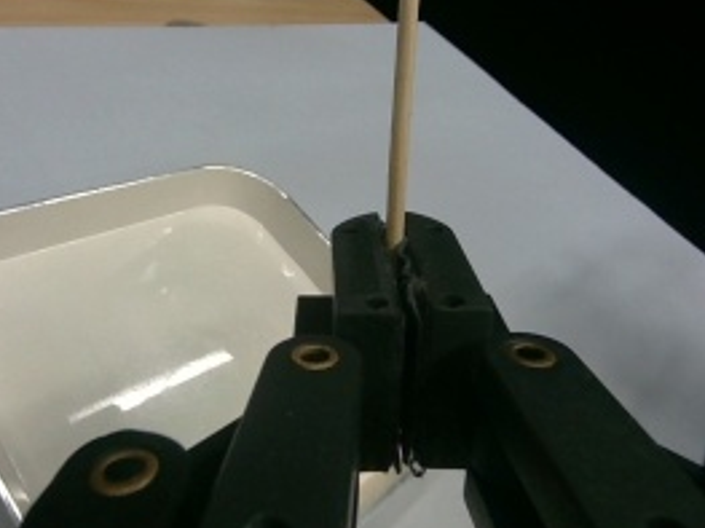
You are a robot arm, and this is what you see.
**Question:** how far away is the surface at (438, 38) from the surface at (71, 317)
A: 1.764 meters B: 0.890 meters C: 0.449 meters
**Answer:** C

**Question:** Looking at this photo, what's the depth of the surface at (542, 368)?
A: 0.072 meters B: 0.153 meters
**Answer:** A

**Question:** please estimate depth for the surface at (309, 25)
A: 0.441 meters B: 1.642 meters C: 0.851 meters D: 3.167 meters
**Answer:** A

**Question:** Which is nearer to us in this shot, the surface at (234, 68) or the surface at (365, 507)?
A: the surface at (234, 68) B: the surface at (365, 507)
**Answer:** B

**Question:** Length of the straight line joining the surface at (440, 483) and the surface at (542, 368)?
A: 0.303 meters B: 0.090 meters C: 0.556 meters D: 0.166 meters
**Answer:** D

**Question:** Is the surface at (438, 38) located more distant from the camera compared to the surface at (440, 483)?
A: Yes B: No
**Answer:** A

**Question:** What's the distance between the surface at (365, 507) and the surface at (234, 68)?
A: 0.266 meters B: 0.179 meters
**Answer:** A

